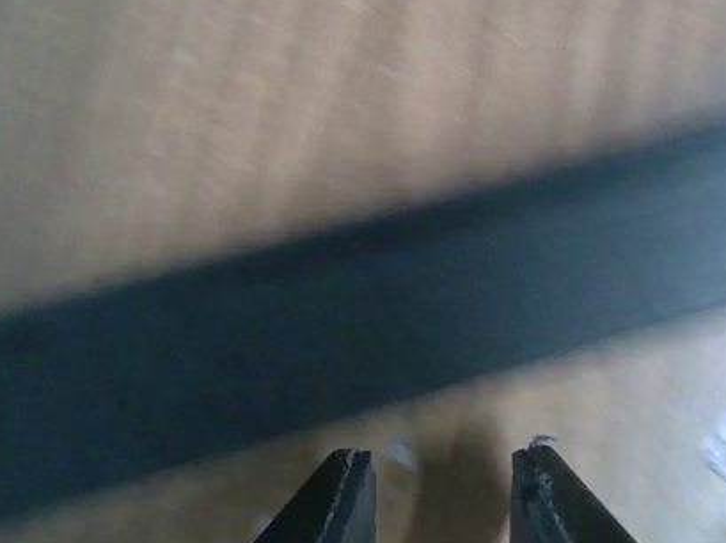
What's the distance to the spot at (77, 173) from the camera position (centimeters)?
The depth of the spot at (77, 173) is 10.5 centimeters.
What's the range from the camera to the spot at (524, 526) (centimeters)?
Measured from the camera, the spot at (524, 526) is 8.8 centimeters away.
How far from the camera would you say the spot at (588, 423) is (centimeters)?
Relative to the camera, the spot at (588, 423) sits at a depth of 10.1 centimeters.
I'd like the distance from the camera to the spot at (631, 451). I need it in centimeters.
Along the camera's viewing axis, the spot at (631, 451) is 10.1 centimeters out.
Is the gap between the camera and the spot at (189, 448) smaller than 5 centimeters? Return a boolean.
False
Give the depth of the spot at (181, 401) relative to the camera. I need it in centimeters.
Seen from the camera, the spot at (181, 401) lies at a depth of 10.4 centimeters.
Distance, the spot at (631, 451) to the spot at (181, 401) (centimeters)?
The direct distance between the spot at (631, 451) and the spot at (181, 401) works out to 6.6 centimeters.
